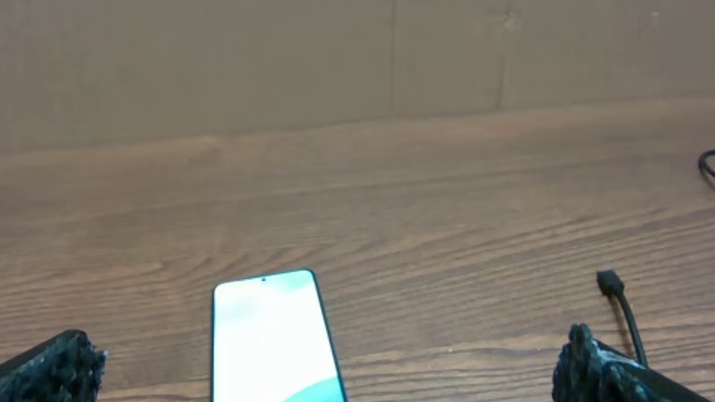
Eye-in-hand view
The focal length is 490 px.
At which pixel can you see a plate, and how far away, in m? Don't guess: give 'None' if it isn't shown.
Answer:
None
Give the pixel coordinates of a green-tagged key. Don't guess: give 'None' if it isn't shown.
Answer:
None
